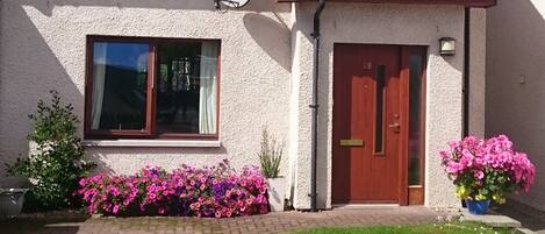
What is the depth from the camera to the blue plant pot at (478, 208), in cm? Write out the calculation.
Opposite edges: (465, 202), (490, 203)
Real size parallel to the image plane ≈ 31.6 cm
Size in pixels = √((490 − 465)² + (203 − 202)²) = 25 px
Focal length ≈ 670 px
Depth = focal length × real size ÷ size in pixels = 670 × 31.6 ÷ 25 = 846.9 cm
